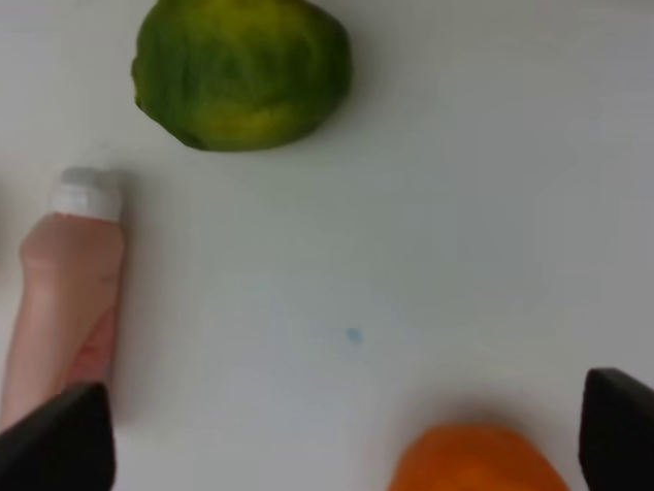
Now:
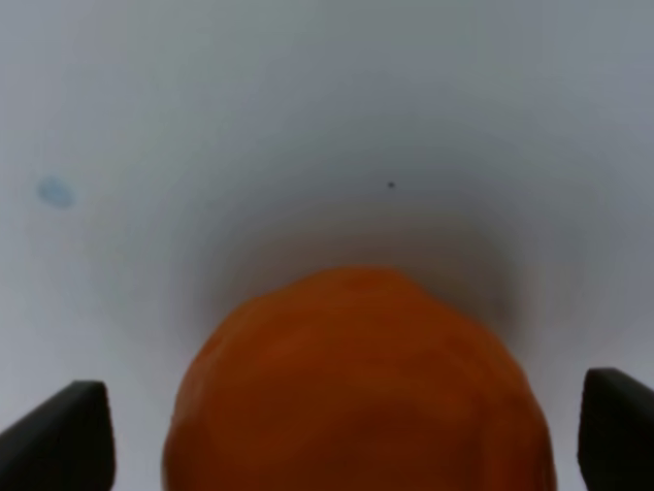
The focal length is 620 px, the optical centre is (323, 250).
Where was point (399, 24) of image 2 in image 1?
[538, 306]
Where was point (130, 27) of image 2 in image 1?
[415, 266]
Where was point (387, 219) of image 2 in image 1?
[505, 393]
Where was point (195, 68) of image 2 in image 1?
[437, 292]
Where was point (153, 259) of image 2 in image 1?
[381, 372]
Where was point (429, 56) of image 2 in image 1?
[548, 324]
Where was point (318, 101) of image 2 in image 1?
[489, 326]
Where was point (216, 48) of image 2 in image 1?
[450, 288]
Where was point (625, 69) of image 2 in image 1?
[640, 362]
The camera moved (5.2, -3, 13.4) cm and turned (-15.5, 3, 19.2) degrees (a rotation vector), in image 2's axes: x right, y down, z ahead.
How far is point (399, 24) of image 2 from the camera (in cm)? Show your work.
Same point in image 1: (538, 306)
Lens distortion: small
With the camera's turn undone = (538, 306) rotated by (15.5, -3, -19.2) degrees = (486, 70)
Shift in x = 486 - 399 = 87 px
Pixels from centre = 486 - 323 = 163 px
Depth = (focal length * move right - pixels from centre * move ahead) / shift = (620 * 5.2 - 163 * 13.4) / 87 = (3224 - 2184.2) / 87 = 1039.8 / 87 = 12.0 cm
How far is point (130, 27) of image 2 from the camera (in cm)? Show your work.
Same point in image 1: (415, 266)
Lens distortion: small
With the camera's turn undone = (415, 266) rotated by (15.5, -3, -19.2) degrees = (357, 72)
Shift in x = 357 - 130 = 227 px
Pixels from centre = 357 - 323 = 34 px
Depth = (focal length * move right - pixels from centre * move ahead) / shift = (620 * 5.2 - 34 * 13.4) / 227 = (3224 - 455.6) / 227 = 2768.4 / 227 = 12.2 cm
